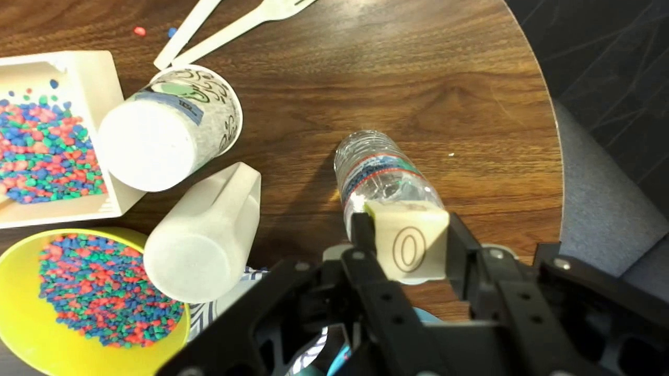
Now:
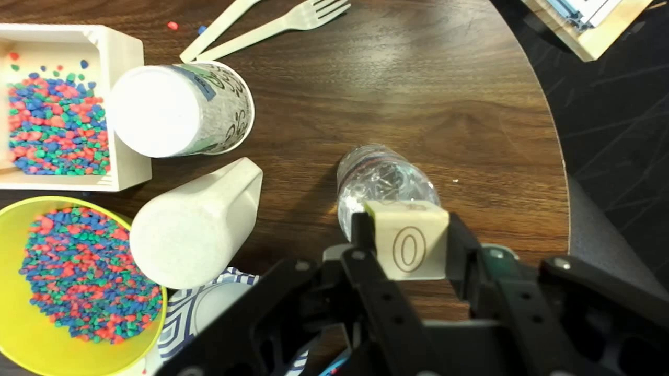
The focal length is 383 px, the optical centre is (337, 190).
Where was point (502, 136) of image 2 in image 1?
[495, 104]
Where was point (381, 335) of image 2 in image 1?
on the gripper
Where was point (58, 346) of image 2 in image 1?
[92, 355]
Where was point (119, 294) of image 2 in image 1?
[141, 302]
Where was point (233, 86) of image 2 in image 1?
[217, 94]
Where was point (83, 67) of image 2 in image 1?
[54, 87]
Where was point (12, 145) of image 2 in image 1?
[0, 177]
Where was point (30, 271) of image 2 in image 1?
[49, 294]
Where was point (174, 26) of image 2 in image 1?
[142, 31]
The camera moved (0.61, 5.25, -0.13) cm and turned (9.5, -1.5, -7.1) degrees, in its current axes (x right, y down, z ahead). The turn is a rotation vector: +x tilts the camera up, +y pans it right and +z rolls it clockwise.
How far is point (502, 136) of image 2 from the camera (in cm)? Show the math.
Same point in image 1: (495, 104)
Lens distortion: small
Corrected for the turn = (495, 104) rotated by (-9.5, 1.5, 7.1) degrees = (509, 189)
Disparity in y = 189 - 136 = 53 px
Pixels from centre = 189 - 190 = -1 px
Depth = (focal length × move down - pixels from centre × move ahead) / disparity = (383 × 5.25 - (-1) × (-0.13)) / 53 = (2010.75 - 0.13) / 53 = 2010.62 / 53 = 37.9 cm
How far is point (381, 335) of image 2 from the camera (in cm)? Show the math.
Same point in image 1: it moves with the camera, so can't triangulate
Depth by eye ≈ 8.3 cm
